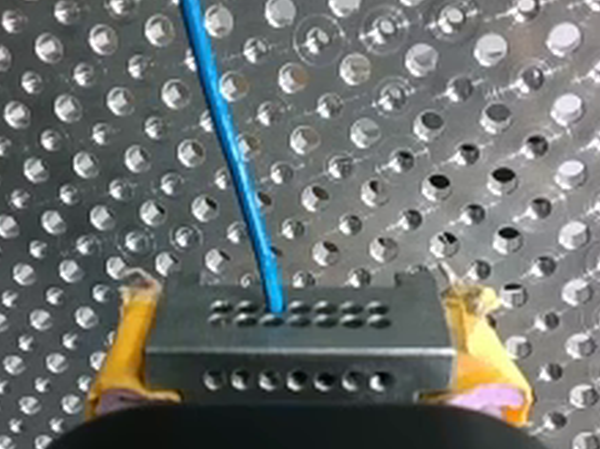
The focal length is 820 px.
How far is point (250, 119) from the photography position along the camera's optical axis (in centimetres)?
27.2

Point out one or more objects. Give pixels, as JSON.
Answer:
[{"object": "grey connector", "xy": [294, 338]}, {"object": "blue cable", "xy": [217, 108]}]

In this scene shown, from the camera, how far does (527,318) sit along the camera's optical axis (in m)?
0.27

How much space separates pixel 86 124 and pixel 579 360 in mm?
186

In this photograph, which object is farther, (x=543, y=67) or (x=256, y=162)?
(x=256, y=162)

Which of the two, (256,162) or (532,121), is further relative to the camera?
(256,162)

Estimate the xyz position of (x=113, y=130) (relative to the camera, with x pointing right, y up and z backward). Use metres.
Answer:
(-0.064, 0.032, -0.287)

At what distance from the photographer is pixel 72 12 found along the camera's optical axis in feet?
0.91

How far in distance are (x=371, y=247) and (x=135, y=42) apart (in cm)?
10.2

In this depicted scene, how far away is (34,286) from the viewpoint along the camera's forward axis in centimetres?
32.1

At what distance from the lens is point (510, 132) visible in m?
0.25

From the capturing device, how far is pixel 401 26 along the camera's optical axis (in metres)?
0.25

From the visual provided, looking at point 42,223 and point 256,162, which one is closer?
point 256,162

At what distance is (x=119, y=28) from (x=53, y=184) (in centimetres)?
6.5

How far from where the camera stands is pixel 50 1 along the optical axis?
0.897 ft

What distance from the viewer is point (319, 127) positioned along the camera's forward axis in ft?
0.88

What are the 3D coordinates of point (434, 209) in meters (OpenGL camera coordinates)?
(0.044, 0.005, -0.269)
